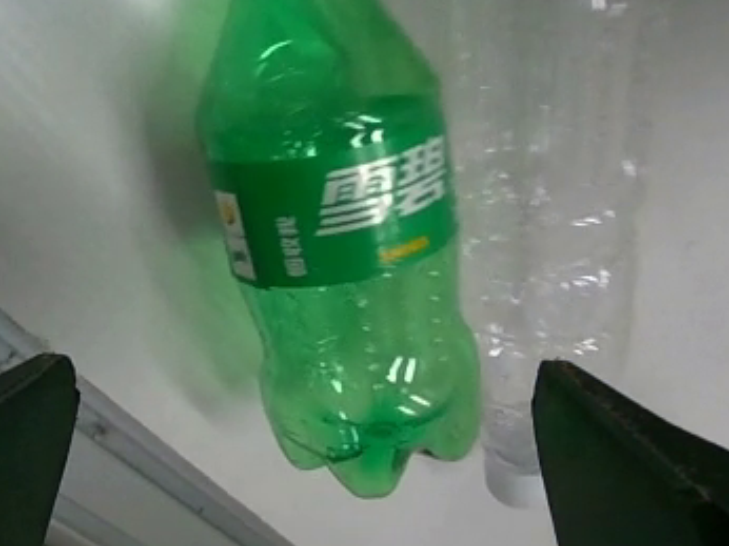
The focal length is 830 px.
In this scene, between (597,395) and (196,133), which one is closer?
(597,395)

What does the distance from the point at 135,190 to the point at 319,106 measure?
0.064m

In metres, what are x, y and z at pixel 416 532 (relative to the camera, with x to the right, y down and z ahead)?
(0.022, 0.110, 0.350)

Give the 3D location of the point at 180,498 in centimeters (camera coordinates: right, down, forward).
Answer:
(-6.3, 7.7, 27.8)

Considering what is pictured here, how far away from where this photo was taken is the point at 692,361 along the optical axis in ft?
1.286

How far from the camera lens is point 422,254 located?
0.201m

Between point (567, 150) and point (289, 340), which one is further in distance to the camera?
point (567, 150)

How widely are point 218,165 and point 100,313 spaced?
0.066 m

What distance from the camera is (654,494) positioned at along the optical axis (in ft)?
0.324

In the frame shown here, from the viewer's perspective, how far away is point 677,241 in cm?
34.3

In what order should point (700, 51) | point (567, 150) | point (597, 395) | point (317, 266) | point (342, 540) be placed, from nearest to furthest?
point (597, 395), point (317, 266), point (567, 150), point (700, 51), point (342, 540)

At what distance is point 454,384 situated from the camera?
229 mm

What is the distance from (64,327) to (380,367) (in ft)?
0.294

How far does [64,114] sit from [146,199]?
1.26 inches

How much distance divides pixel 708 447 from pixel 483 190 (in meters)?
0.167

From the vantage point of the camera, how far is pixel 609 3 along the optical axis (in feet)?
0.682

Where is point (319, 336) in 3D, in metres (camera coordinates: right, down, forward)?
(-0.011, 0.016, 0.206)

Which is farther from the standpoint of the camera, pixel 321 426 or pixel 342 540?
pixel 342 540

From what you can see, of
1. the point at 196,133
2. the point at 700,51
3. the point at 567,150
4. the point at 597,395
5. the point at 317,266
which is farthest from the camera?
the point at 700,51

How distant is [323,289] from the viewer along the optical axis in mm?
198

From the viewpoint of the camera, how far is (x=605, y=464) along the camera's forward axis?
115mm

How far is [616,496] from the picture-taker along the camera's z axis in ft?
0.366

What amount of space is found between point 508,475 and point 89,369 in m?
0.155
